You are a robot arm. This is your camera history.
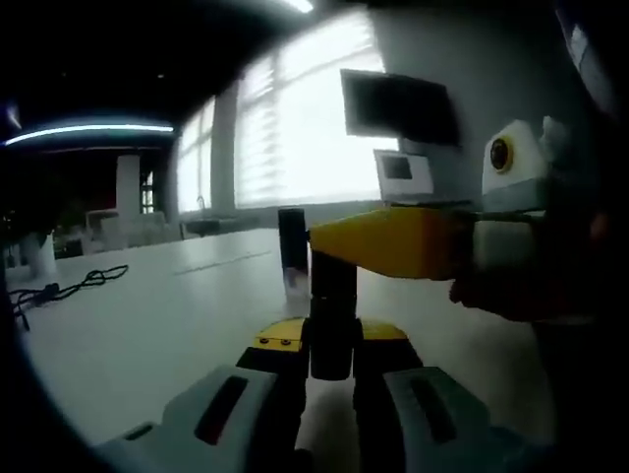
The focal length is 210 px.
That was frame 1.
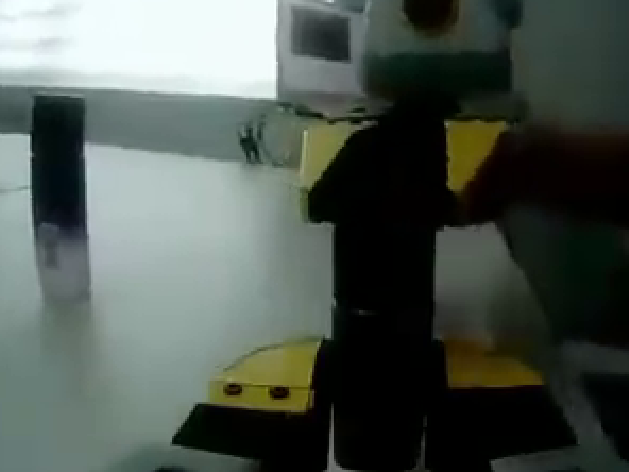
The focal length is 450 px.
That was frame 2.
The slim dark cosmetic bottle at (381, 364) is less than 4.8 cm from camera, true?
no

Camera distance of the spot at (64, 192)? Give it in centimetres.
23.6

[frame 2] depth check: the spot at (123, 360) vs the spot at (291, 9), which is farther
spot at (291, 9)

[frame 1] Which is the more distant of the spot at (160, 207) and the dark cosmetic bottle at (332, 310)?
spot at (160, 207)

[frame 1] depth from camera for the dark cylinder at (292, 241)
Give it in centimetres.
26.3

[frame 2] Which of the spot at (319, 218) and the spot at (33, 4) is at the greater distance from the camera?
spot at (33, 4)

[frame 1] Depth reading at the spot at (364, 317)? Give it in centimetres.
21.1

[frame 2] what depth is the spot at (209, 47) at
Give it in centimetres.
129.3

